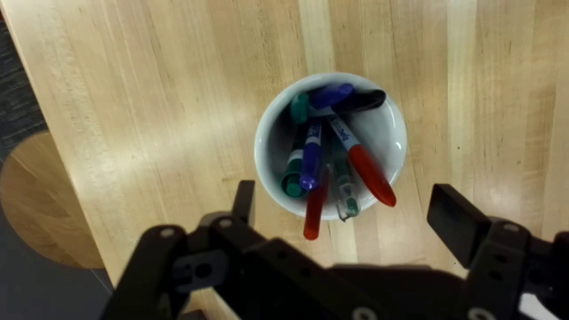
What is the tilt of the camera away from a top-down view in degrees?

19

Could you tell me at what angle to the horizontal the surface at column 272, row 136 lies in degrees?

65

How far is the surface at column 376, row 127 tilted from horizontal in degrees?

72

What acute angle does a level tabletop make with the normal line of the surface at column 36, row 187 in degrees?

85

